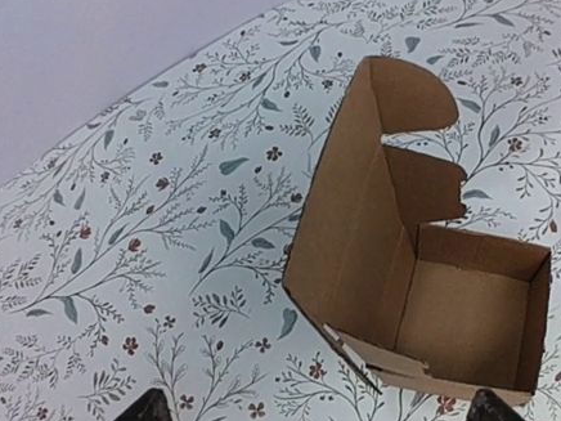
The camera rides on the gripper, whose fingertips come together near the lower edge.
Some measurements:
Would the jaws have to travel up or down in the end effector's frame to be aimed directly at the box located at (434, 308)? down
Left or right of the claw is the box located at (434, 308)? right
